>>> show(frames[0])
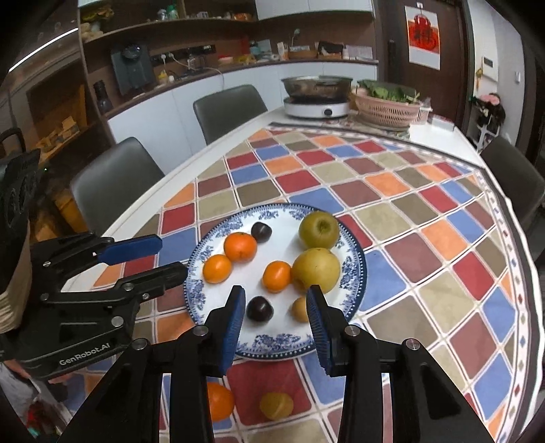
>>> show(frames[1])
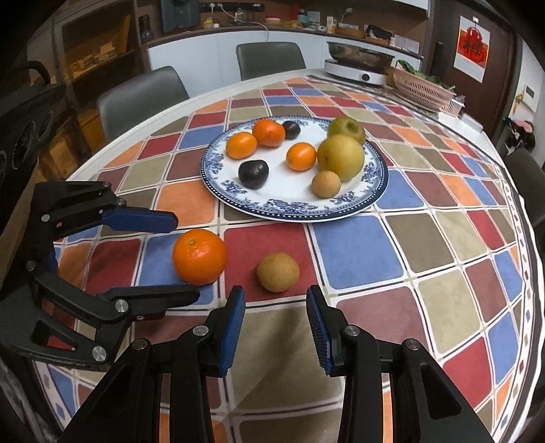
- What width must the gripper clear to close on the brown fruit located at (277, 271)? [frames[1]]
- Approx. 0.026 m
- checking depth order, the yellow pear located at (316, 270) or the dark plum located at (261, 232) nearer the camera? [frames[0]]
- The yellow pear
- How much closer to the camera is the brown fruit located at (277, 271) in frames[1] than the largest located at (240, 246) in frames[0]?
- 0.109 m
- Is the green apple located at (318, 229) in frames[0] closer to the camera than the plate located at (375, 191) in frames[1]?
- No
